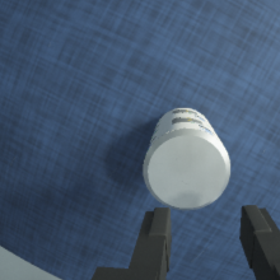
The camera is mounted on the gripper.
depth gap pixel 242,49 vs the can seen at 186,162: 86 millimeters.
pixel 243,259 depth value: 347 millimeters.
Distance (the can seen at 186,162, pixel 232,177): 150 millimeters.
